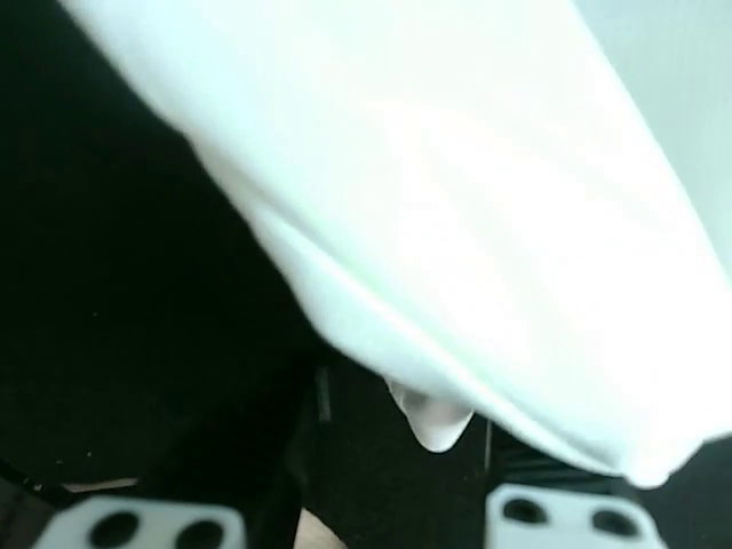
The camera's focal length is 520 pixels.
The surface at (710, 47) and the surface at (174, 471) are 0.131 m apart.
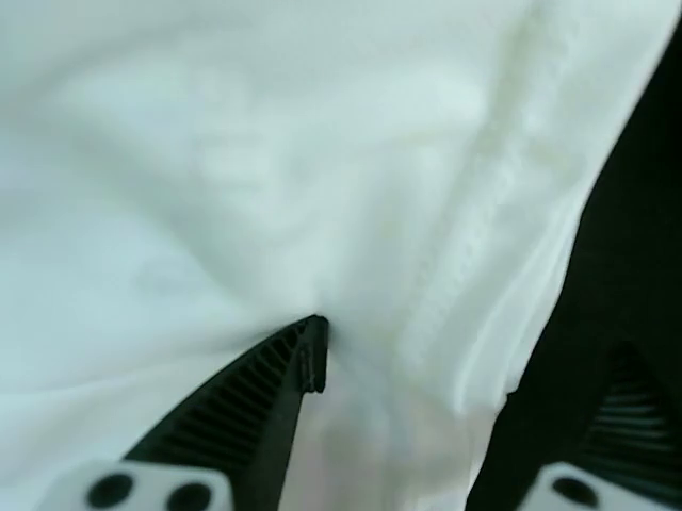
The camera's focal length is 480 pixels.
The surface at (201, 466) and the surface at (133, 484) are 0.013 m apart.
